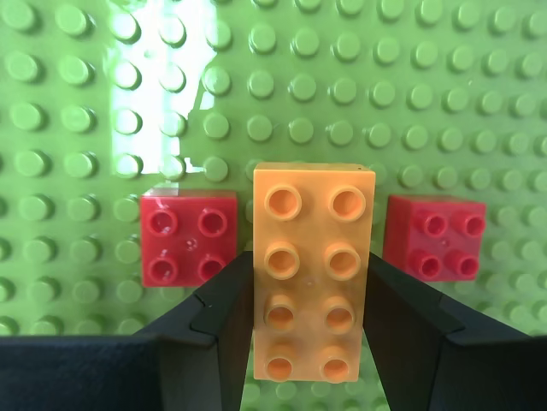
farther of the point at (169, 14) and the point at (501, 191) = the point at (501, 191)
true distance the point at (501, 191) to the point at (77, 324) = 190 mm
the point at (58, 64) ↔ the point at (264, 229) distance = 94 mm
point-to-point distance the point at (169, 14)–the point at (383, 87) = 84 mm
the point at (58, 64) range from camera = 116 mm
